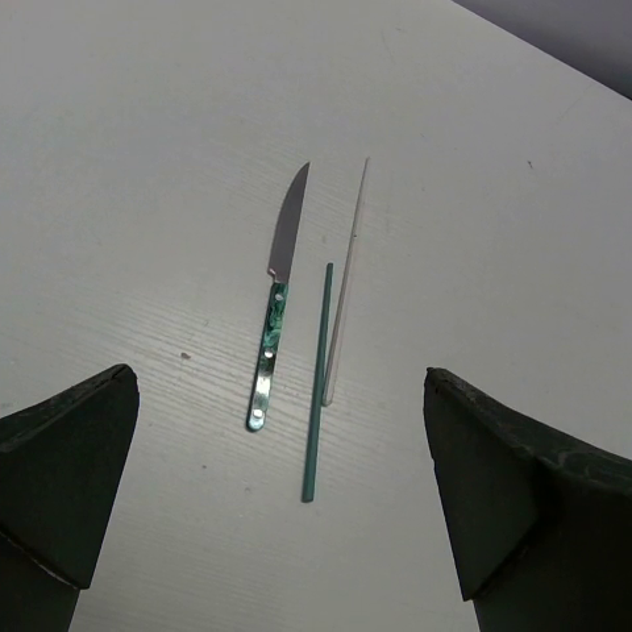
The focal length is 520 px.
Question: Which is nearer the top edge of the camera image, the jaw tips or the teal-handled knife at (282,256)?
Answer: the teal-handled knife at (282,256)

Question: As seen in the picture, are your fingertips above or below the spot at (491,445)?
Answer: above

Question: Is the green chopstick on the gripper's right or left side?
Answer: right

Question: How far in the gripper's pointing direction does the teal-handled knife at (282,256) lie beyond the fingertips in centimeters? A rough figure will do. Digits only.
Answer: 22

